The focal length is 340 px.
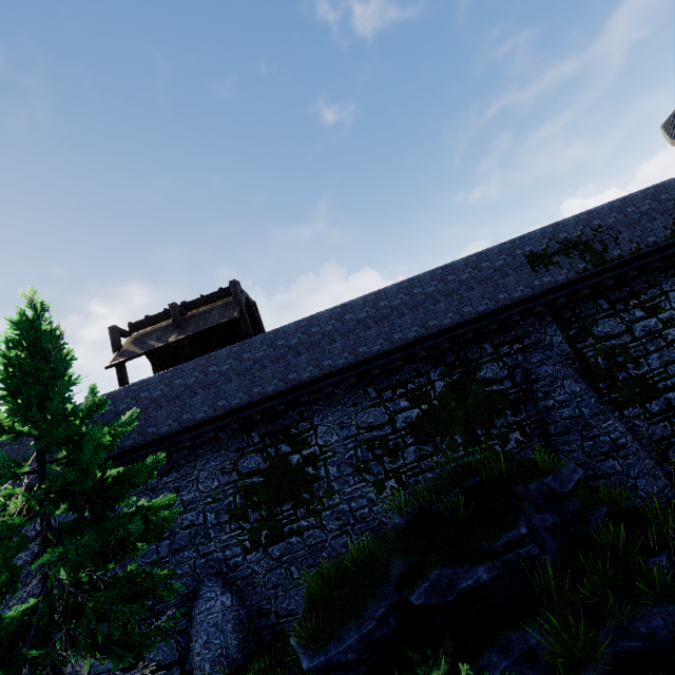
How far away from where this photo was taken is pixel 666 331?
1312 centimetres

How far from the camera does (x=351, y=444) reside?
13.1 meters

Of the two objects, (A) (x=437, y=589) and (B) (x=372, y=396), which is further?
(B) (x=372, y=396)

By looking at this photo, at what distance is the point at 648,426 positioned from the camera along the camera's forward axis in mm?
12359

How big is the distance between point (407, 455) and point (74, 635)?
1009 centimetres

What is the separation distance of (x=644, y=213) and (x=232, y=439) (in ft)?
63.0

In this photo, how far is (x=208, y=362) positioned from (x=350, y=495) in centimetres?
773

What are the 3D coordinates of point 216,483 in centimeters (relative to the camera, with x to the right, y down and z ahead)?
(-473, 572, 1323)

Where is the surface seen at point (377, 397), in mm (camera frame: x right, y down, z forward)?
(1581, 2382, 13492)

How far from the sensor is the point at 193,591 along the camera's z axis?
12359 millimetres

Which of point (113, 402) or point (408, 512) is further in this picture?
point (113, 402)

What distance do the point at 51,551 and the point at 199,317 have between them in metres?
11.5

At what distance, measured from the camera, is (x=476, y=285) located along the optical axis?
13.8 meters

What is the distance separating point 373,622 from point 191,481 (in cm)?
923

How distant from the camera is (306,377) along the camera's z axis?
13.4 m

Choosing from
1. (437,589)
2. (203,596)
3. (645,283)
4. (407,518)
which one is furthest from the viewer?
(645,283)

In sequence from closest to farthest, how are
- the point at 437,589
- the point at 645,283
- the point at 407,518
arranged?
the point at 437,589 → the point at 407,518 → the point at 645,283

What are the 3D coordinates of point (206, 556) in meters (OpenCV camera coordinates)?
(-4.91, 8.18, 12.61)

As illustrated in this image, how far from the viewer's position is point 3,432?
6473mm

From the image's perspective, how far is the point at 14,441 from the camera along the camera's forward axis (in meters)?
6.80

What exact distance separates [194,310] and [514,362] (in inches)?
580

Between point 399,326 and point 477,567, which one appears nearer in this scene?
point 477,567

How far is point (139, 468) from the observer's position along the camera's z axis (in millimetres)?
6957
